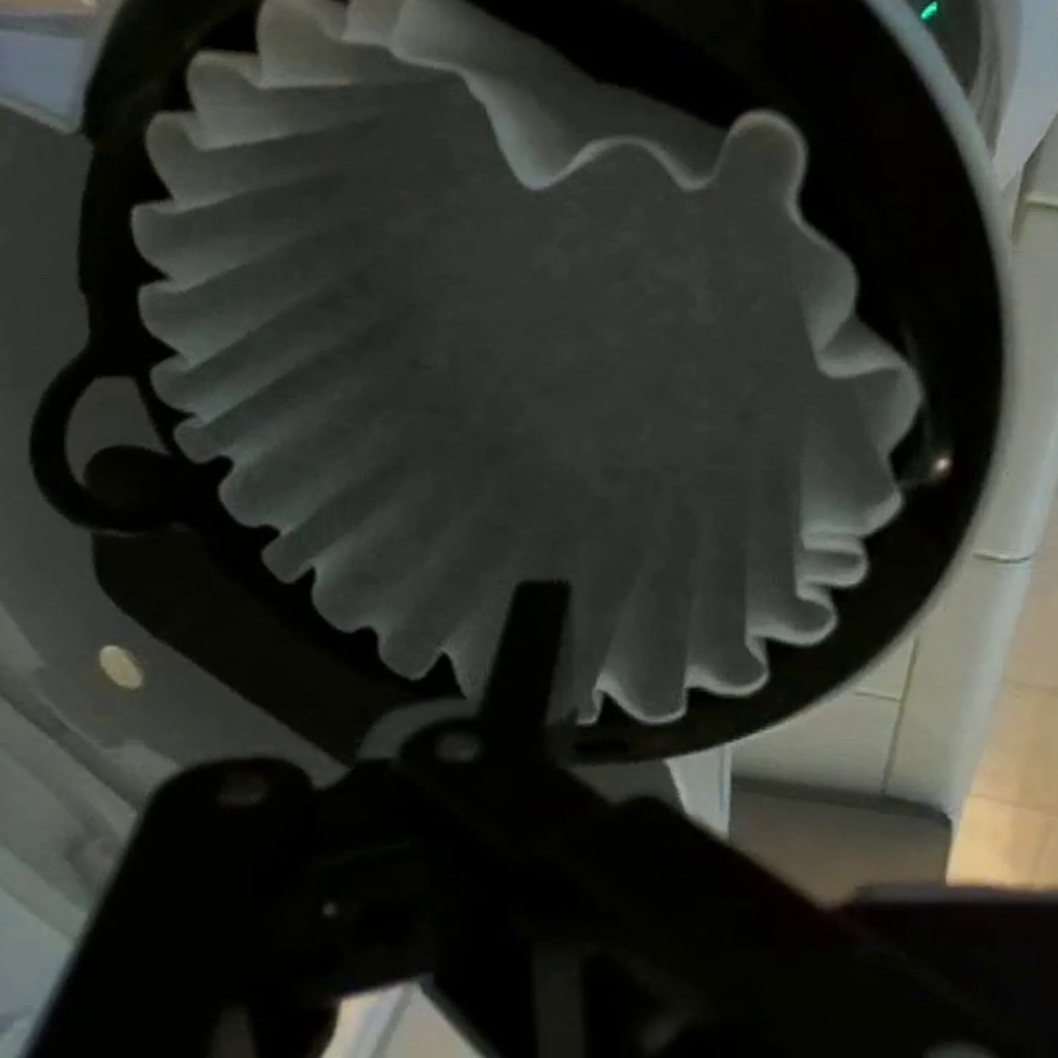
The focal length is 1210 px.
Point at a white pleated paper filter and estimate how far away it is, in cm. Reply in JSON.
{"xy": [528, 370], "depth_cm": 24.2}
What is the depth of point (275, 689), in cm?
23.3
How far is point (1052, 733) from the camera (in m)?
1.804
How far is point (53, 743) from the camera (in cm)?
26.9
